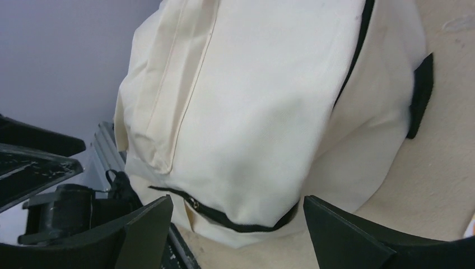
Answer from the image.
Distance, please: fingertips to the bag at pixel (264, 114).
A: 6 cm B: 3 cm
A
